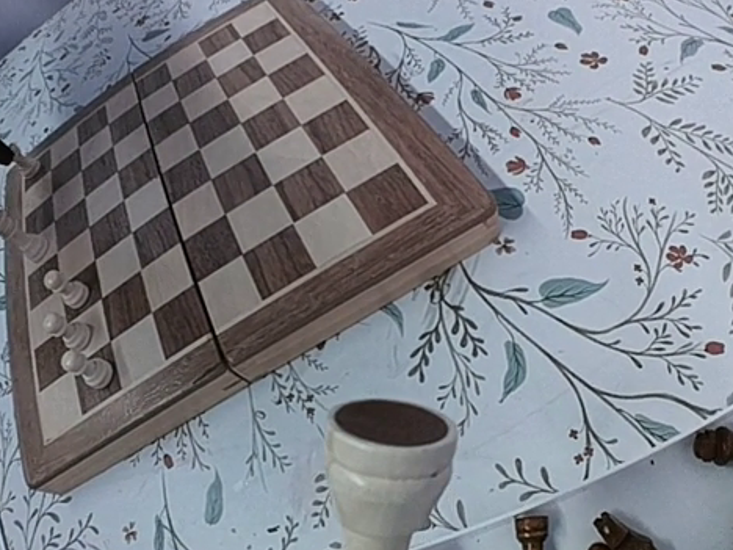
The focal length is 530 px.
**Distance from the rook at x=378, y=510 to point x=417, y=143? Reply in plain English.**
From point x=417, y=143 to the rook at x=378, y=510 it is 22.6 cm.

**Need the farther of point x=669, y=177 and the rook at x=378, y=510 from the camera. Reply in plain English.**
Depth comparison of point x=669, y=177 and the rook at x=378, y=510: the farther is point x=669, y=177.

**Tell me which of point x=680, y=265 and point x=417, y=143 is more distant from the lens. Reply in plain English.**
In terms of distance to the camera, between point x=680, y=265 and point x=417, y=143 the larger belongs to point x=417, y=143.

**Work out how far point x=386, y=364 is from the camera's viewpoint. Reply in plain English.**
The z-distance from the camera to point x=386, y=364 is 24.1 cm.

**Camera distance of point x=556, y=289? Reply in plain English.**
The camera depth at point x=556, y=289 is 23.6 cm.

**Report the depth value at point x=658, y=46. Reply in plain English.**
Measured from the camera, point x=658, y=46 is 28.8 cm away.

**Give me the depth of point x=412, y=8. Reply in plain English.**
In this image, the depth of point x=412, y=8 is roughly 36.1 cm.

**Between point x=386, y=364 and point x=412, y=8, how far is it? Reply in plain English.**
A string stretched from point x=412, y=8 to point x=386, y=364 would measure 26.7 cm.

